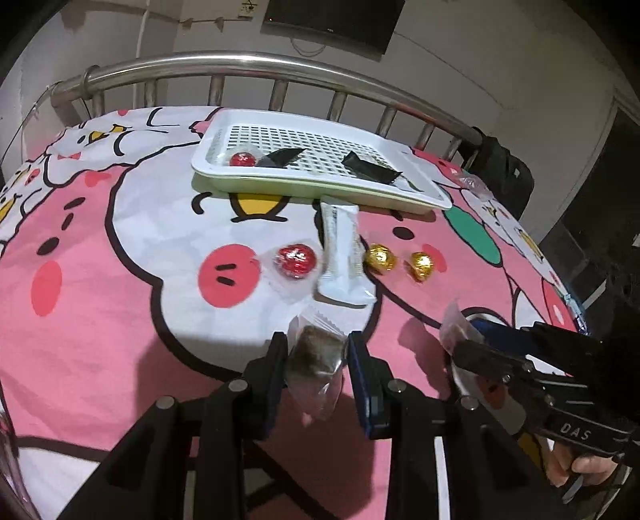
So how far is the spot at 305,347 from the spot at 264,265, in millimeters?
84
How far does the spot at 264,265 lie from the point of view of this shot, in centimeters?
18.1
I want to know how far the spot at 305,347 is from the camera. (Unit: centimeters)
11.7
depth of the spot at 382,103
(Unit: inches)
18.8
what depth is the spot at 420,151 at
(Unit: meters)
0.558
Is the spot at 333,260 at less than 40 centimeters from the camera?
yes
